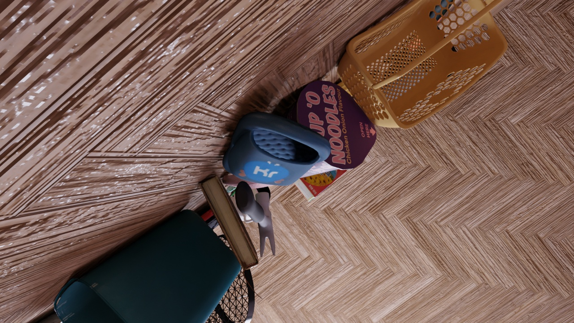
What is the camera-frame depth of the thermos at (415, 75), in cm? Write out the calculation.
Edge pixels: (373, 87), (425, 46)
True span parallel to the image plane ≈ 15.9 cm
Span in the image = √((425 − 373)² + (87 − 46)²) = 66 px
Focal length ≈ 410 px
Depth = focal length × true span / span in the image = 410 × 15.9 / 66 = 98.8 cm
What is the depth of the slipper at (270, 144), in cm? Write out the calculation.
Edge pixels: (225, 152), (331, 152)
True span parallel to the image plane ≈ 12.2 cm
Span in the image = 331 − 225 = 106 px
Depth = focal length × true span / span in the image = 410 × 12.2 / 106 = 47.2 cm
